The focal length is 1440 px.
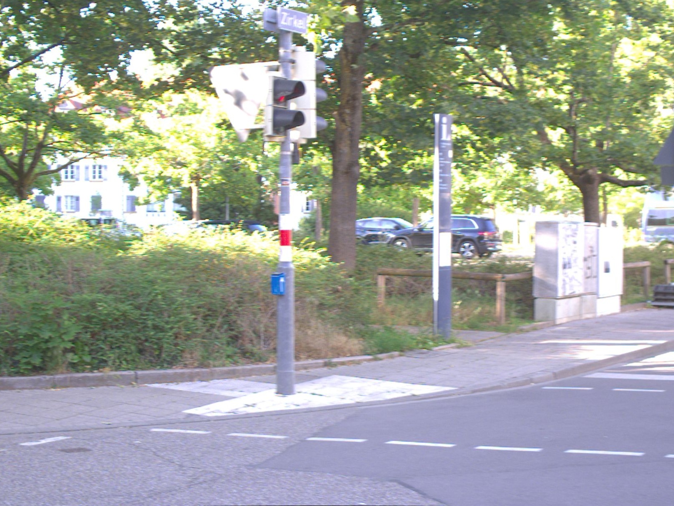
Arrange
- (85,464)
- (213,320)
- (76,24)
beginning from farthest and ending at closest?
(76,24) > (213,320) > (85,464)

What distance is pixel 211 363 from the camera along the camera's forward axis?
14132 mm

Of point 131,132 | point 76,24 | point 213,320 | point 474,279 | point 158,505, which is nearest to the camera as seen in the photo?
point 158,505

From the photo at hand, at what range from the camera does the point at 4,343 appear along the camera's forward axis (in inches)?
525

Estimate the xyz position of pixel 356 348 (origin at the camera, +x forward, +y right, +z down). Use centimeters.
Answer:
(1586, 21, 105)

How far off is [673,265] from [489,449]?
19.0 m

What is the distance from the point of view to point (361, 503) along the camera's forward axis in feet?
27.2

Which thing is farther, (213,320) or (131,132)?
(131,132)

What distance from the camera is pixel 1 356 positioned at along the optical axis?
13.3 m

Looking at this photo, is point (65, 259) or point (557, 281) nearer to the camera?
point (65, 259)

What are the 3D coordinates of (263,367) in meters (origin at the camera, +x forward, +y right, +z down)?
(14.45, -0.74, 1.14)

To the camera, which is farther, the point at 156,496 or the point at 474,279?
the point at 474,279

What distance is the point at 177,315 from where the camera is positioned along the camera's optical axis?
1401 centimetres

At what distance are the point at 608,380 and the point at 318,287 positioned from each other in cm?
336

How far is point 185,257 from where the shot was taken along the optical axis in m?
15.2

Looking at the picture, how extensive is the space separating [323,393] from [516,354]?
3.79m

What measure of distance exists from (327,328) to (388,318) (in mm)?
5073

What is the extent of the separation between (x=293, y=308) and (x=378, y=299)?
8.21m

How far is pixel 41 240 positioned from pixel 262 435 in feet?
23.0

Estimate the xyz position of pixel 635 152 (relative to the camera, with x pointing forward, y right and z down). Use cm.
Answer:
(2855, 588, -197)

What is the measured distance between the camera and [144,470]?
9.35 m

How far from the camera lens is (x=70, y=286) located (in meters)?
14.1

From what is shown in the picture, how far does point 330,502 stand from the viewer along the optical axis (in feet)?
27.2
